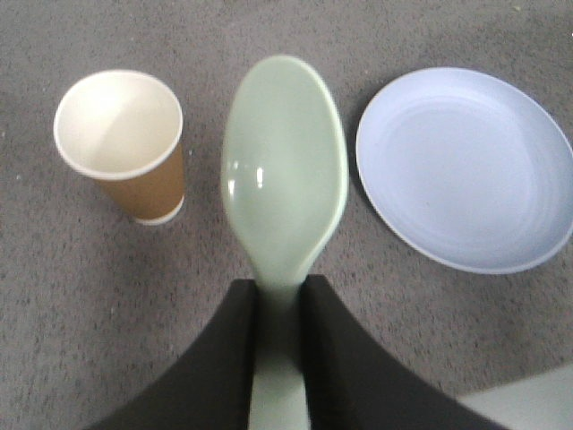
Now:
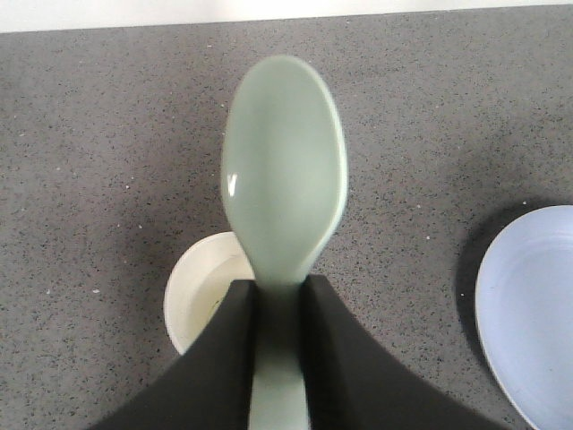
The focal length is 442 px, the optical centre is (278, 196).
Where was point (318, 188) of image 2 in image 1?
moved
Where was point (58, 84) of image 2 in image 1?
out of view
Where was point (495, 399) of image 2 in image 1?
[380, 232]
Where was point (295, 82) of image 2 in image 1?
moved
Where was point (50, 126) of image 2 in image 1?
out of view
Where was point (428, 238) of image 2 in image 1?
hidden
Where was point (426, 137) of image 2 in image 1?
[318, 30]
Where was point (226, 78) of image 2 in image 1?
out of view
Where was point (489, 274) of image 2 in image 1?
[369, 130]
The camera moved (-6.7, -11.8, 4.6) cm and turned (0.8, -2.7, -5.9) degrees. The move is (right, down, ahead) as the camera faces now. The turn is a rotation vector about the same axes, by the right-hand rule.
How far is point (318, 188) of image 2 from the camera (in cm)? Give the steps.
Match in image 1: it moved, so can't triangulate
Estimated depth ~ 11.9 cm
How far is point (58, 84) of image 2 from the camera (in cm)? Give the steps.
Match in image 1: out of view, so can't triangulate
Estimated depth ~ 47.6 cm
